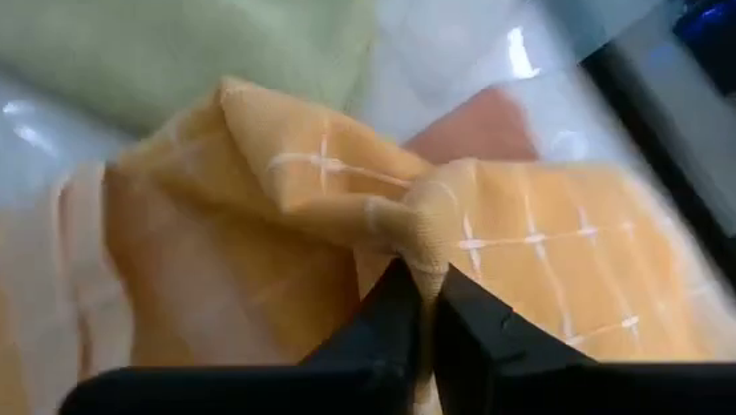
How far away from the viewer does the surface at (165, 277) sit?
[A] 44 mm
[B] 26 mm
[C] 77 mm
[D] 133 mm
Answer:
[D] 133 mm
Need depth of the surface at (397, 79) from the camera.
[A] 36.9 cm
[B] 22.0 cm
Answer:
[B] 22.0 cm
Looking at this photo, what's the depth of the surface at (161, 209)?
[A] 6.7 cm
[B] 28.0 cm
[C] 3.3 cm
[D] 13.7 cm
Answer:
[D] 13.7 cm
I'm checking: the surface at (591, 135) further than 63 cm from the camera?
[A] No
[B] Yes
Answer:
[A] No
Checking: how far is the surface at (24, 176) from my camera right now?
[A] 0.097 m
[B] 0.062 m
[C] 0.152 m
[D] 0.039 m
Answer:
[C] 0.152 m
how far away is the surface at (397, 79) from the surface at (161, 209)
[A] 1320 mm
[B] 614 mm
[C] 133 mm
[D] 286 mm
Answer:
[C] 133 mm
